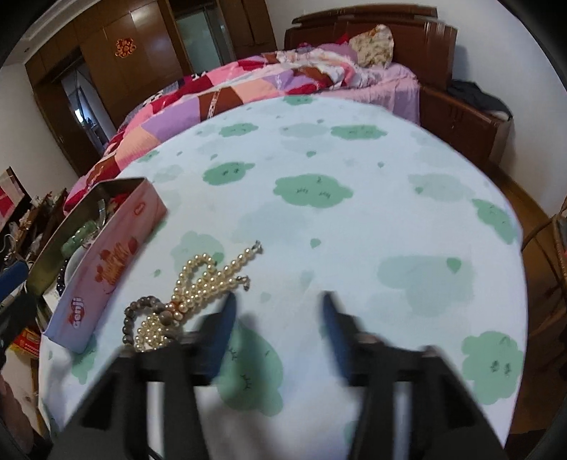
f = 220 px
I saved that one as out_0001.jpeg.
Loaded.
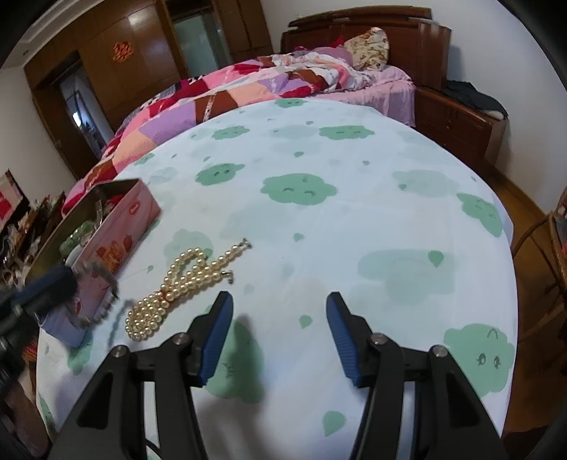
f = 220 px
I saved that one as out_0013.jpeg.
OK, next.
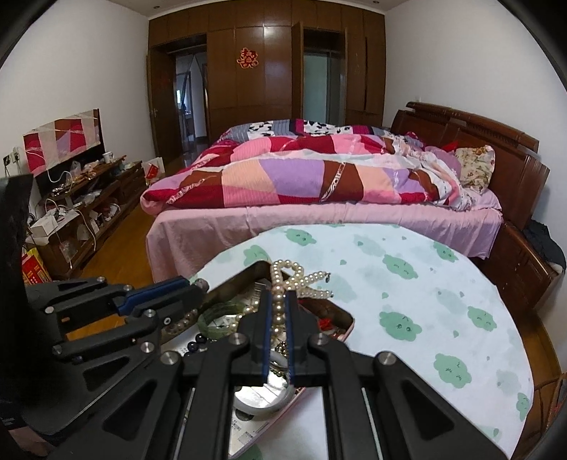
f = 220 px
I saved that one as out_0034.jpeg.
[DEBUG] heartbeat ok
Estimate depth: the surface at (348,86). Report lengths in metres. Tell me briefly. About 2.545 m from the camera.
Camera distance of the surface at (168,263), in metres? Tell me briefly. Around 0.833 m.
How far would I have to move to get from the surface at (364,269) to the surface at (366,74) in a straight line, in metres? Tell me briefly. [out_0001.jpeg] Just about 1.189 m.
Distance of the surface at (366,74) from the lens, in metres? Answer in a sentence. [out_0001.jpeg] It's 0.872 m away.
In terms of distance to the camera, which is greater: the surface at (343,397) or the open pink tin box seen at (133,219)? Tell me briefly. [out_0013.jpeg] Probably the open pink tin box seen at (133,219).
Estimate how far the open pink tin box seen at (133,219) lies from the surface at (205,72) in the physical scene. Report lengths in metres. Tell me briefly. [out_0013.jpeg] About 3.985 m apart.
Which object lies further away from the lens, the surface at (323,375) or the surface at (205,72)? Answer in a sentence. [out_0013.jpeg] The surface at (205,72) is further away.
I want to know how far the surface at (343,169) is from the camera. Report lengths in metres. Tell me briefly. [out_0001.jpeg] 0.201 m or so.
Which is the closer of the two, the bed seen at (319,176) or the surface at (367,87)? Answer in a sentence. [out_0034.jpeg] It's the bed seen at (319,176).
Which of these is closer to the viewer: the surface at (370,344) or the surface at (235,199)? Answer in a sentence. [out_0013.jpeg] The nearer one is the surface at (370,344).
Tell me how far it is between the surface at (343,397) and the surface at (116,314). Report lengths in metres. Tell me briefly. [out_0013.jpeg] About 0.189 m, straight-line.
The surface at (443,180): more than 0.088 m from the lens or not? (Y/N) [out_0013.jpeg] Y
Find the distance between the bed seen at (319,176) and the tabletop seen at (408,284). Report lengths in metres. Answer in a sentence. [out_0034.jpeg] My estimate is 0.610 m.
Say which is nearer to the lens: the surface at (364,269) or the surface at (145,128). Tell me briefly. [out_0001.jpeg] The surface at (364,269), by the look of it.
